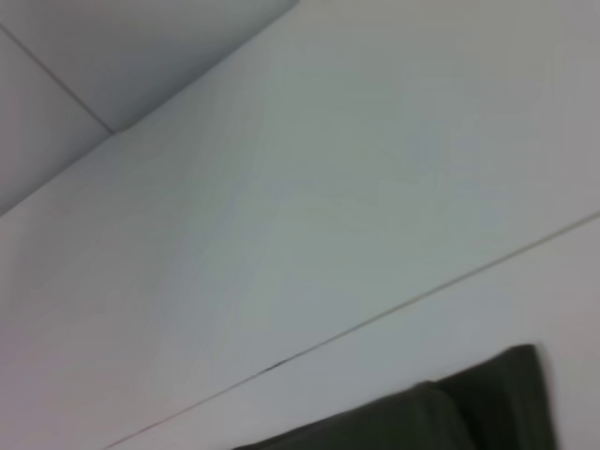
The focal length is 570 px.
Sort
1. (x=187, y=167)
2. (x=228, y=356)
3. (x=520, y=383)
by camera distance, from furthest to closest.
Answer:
(x=187, y=167), (x=228, y=356), (x=520, y=383)

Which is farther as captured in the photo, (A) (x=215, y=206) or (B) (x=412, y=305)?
(A) (x=215, y=206)

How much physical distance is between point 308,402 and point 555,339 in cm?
13.8

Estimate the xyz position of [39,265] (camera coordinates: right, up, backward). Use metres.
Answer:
(-0.340, -0.049, -0.735)

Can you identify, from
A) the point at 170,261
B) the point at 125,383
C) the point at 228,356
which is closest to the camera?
the point at 228,356

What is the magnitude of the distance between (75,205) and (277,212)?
1.444 ft

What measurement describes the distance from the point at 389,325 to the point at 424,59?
26.9 centimetres

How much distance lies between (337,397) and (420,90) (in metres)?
0.268

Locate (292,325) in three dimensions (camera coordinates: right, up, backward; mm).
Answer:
(-9, -66, -377)

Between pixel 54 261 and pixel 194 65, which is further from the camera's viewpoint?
pixel 194 65

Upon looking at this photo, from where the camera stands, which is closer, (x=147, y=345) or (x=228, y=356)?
(x=228, y=356)

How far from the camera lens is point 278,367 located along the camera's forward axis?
1.180ft

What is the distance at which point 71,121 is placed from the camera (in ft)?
2.923

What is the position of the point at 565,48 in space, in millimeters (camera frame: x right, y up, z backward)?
(178, 123, -393)

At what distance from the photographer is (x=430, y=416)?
258 mm

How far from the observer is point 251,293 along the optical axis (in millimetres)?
427

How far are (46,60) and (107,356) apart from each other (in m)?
0.525

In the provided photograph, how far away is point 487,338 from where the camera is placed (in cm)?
28.5

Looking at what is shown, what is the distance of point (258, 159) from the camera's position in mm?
562

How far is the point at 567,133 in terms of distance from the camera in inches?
13.47

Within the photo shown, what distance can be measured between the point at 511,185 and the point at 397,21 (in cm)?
29.6

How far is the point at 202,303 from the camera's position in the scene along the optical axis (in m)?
0.458

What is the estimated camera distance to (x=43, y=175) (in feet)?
3.141
